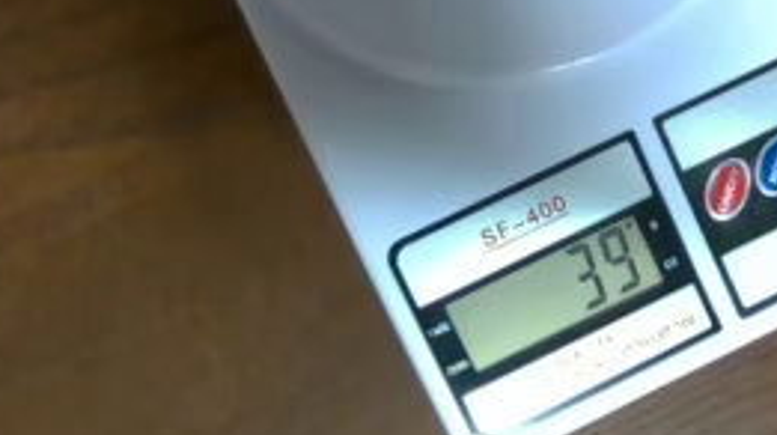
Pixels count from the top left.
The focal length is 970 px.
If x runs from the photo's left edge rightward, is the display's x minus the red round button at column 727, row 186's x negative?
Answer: yes
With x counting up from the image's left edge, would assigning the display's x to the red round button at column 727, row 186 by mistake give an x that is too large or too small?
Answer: too small
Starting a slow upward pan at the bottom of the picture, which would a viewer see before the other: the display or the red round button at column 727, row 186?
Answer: the display
